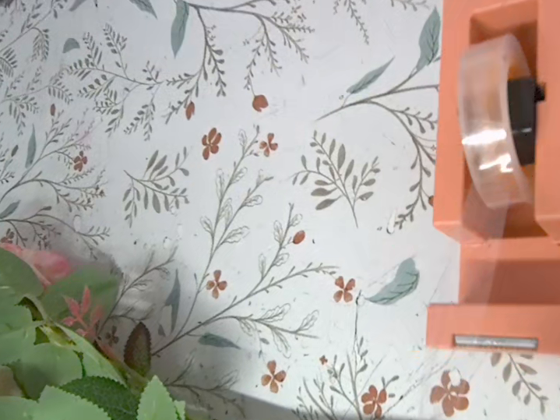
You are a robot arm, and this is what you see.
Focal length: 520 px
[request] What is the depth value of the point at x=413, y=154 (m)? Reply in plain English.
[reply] The depth of the point at x=413, y=154 is 0.236 m.
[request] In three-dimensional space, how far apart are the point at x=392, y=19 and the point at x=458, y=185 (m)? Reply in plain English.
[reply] The distance separating the point at x=392, y=19 and the point at x=458, y=185 is roughly 0.135 m.
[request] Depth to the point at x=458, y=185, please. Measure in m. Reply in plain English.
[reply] In camera coordinates, the point at x=458, y=185 has a depth of 0.156 m.
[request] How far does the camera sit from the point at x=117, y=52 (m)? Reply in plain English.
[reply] Relative to the camera, the point at x=117, y=52 sits at a depth of 0.421 m.
